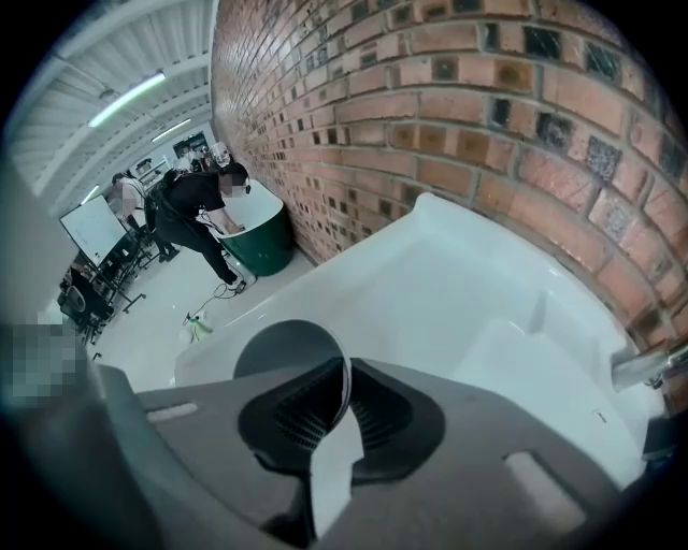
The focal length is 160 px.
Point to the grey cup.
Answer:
(283, 356)

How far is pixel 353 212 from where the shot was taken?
54.8 centimetres

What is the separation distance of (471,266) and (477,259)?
19mm

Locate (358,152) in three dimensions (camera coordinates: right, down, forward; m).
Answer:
(0.039, -0.327, 0.368)

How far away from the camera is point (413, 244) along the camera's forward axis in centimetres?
25.1

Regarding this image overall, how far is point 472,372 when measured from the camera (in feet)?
0.425

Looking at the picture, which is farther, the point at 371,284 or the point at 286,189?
the point at 286,189

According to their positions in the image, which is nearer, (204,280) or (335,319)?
(335,319)

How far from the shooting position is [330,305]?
7.91 inches

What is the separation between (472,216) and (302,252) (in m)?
1.421

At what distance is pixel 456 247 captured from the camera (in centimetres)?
22.6

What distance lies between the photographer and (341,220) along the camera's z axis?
0.650 metres

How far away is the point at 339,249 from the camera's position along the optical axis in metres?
0.831

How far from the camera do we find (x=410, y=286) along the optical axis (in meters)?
0.211

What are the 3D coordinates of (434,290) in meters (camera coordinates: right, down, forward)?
(0.121, 0.019, 0.200)

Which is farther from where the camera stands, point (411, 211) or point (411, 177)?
point (411, 211)

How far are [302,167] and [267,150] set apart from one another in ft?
1.740

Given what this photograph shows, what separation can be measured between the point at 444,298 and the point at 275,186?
137.3 centimetres
